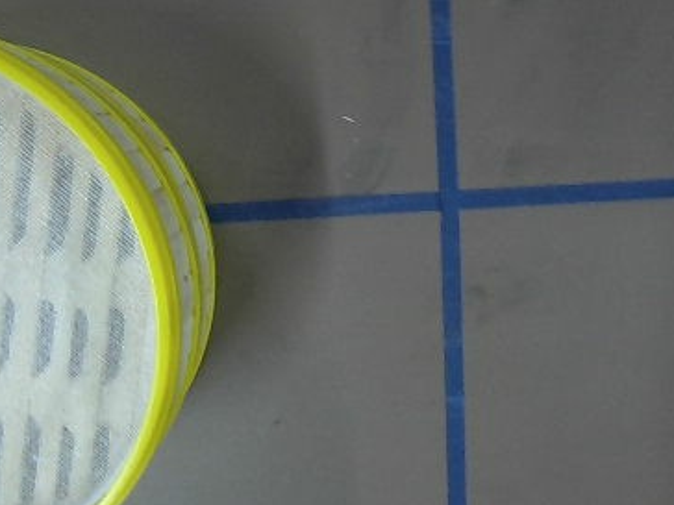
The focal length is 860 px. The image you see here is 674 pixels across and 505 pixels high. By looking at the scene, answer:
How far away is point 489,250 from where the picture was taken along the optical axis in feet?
1.410

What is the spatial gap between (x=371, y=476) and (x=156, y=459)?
0.111 metres

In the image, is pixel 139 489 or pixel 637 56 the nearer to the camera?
pixel 637 56

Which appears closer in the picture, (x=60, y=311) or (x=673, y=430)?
(x=60, y=311)

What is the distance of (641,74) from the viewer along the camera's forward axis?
1.368 feet

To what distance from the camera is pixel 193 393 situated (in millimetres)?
439

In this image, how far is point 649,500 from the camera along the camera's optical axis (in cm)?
45.4

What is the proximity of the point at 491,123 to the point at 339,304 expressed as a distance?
0.118 m

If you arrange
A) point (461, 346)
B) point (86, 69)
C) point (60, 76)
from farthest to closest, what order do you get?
point (461, 346), point (86, 69), point (60, 76)

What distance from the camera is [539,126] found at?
420 mm

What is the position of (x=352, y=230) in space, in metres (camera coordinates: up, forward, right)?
(0.011, 0.427, 0.008)

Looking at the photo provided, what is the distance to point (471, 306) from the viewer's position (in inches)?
17.10

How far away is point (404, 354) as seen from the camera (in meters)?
0.438

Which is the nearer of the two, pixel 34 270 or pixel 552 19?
pixel 34 270

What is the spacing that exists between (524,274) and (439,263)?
44mm

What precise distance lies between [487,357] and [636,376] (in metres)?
0.079

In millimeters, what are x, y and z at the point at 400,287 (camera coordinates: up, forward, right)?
(-18, 432, 32)

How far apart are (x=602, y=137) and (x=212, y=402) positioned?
23.8 centimetres

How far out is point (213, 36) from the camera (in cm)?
40.9

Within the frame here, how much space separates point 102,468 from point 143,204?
4.56 inches

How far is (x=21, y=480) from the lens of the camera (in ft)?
1.149

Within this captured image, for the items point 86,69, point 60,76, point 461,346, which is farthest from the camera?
point 461,346

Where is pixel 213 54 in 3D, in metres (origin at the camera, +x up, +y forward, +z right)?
(0.095, 0.410, -0.059)
